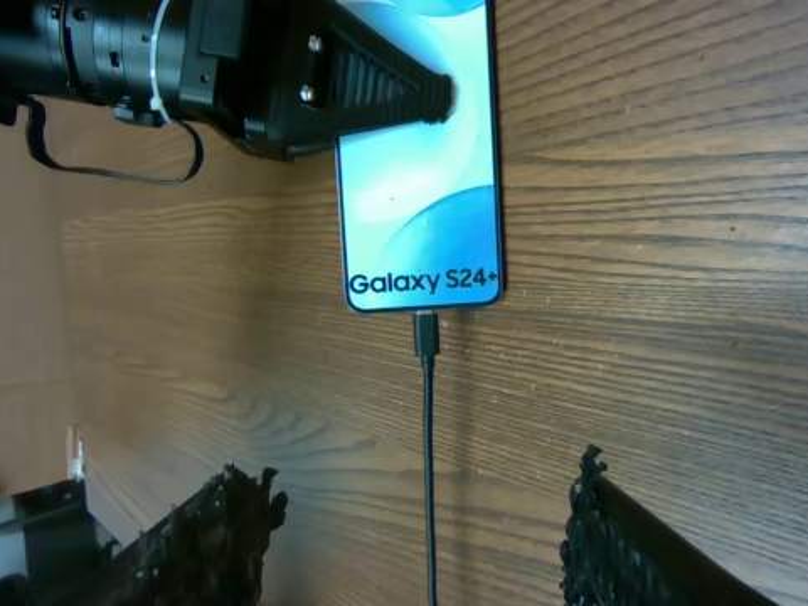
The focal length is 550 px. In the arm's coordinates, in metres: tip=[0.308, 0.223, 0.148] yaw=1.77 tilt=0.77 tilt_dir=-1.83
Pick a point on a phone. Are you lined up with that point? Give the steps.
Phone: pixel (416, 169)
Spot straight below the gripper: (691, 354)
Gap right in the image: about -0.125 m
Gap up in the image: about 0.078 m
Image right, in the arm's axes = (cos(yaw), sin(yaw)) = (cos(1.77), sin(1.77)) = (-0.198, 0.980)
Image up, in the arm's axes = (-sin(yaw), cos(yaw)) = (-0.980, -0.198)
Move = gap right * image right + gap up * image up = -0.125 * (-0.198, 0.980) + 0.078 * (-0.980, -0.198) = (-0.052, -0.138) m
New position = tip + move = (0.308, 0.223) + (-0.052, -0.138) = (0.256, 0.085) m
Distance to move = sqrt((-0.052)^2 + (-0.138)^2) = 0.147 m
Lined up (within 0.02 m)? 0.147 >= 0.02, so no
